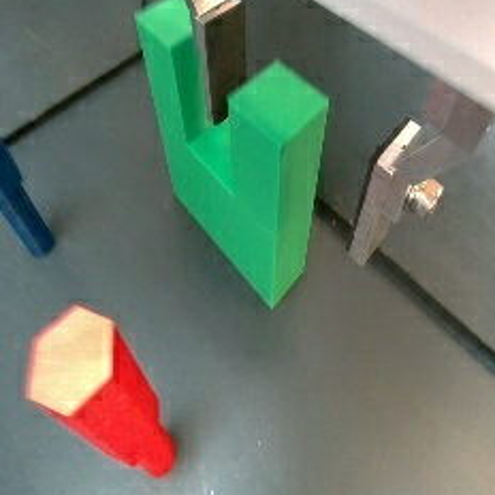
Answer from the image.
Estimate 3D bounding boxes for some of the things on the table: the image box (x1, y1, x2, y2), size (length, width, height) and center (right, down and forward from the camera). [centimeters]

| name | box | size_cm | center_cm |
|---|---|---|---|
| red hexagonal peg | [26, 305, 175, 476] | [2.1, 2.1, 10.2] | [-4.4, 4.9, 13.2] |

